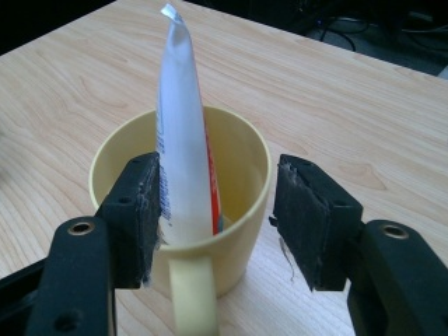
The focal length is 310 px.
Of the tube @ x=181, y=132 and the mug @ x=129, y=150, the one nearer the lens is the tube.
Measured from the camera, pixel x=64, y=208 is 0.245 m away.
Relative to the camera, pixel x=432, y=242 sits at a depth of 0.224 m.
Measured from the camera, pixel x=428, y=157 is 0.273 m away.
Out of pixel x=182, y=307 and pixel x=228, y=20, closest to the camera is pixel x=182, y=307.
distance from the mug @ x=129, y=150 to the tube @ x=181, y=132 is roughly 0.055 m
